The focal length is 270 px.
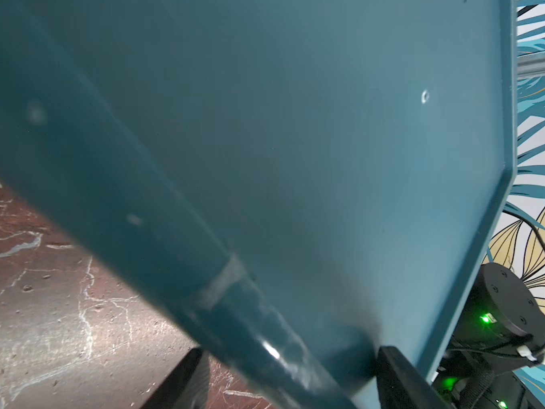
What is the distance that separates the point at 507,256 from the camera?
54.7 cm

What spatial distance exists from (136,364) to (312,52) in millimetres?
303

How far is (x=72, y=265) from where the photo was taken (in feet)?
0.741

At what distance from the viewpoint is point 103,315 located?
0.800ft

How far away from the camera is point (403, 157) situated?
0.096 meters

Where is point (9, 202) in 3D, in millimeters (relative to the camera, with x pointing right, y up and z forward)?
(-182, 1, 200)

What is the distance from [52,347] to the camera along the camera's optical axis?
226mm

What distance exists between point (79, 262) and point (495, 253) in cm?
73.5

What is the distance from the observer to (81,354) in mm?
239

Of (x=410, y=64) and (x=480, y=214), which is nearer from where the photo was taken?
(x=410, y=64)

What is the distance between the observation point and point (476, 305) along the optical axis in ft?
0.737

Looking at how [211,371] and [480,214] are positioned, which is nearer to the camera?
[480,214]

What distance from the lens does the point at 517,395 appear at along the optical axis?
0.808 feet

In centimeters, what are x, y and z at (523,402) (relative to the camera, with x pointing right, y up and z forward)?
(24.4, -18.0, 24.4)

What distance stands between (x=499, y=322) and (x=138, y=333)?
0.320m

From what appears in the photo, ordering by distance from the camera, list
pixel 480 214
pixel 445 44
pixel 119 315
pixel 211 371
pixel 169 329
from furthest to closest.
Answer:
pixel 211 371 > pixel 169 329 > pixel 119 315 > pixel 480 214 > pixel 445 44

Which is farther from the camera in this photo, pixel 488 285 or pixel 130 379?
pixel 130 379

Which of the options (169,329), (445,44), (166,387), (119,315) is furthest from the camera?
(169,329)

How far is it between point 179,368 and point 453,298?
140mm

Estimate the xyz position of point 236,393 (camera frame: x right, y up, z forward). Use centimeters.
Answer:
(-4.4, -22.4, 34.5)

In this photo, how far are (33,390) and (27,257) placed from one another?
101mm

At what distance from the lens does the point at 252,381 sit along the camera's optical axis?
2.78 inches

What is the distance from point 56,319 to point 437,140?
28.9 cm
